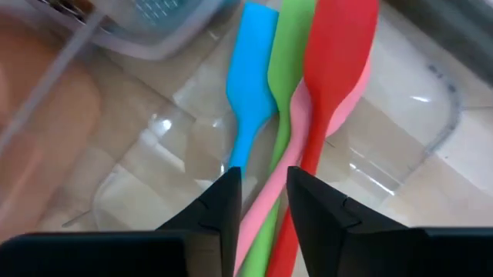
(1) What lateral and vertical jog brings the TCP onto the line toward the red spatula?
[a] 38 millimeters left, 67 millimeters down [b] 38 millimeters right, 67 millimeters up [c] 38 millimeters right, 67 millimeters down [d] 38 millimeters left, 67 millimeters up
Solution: [b]
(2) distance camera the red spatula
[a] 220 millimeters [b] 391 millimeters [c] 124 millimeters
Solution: [c]
